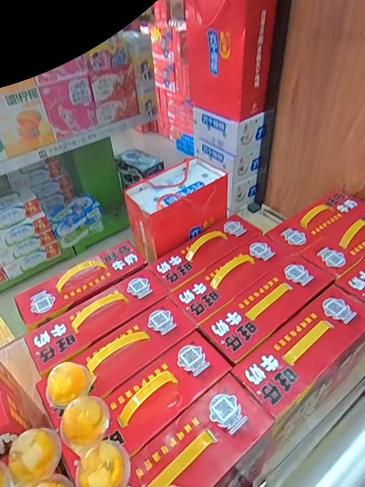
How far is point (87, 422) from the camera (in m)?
0.44
